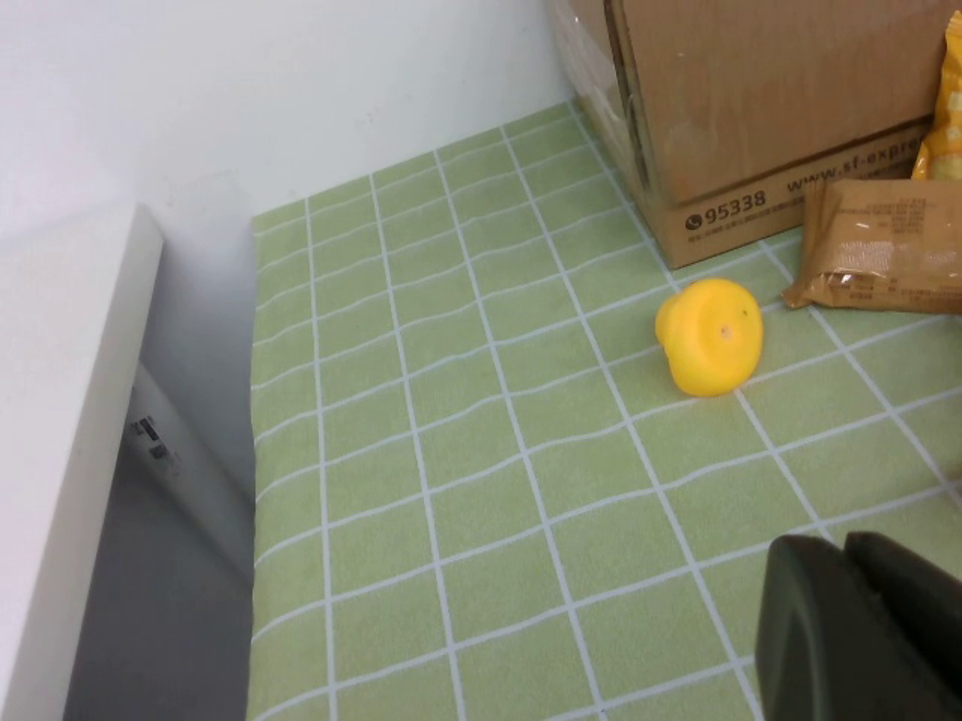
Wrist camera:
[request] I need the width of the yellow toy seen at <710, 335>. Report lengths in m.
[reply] 0.044
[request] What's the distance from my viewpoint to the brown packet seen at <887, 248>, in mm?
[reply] 391
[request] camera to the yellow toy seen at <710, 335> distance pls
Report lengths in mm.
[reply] 383
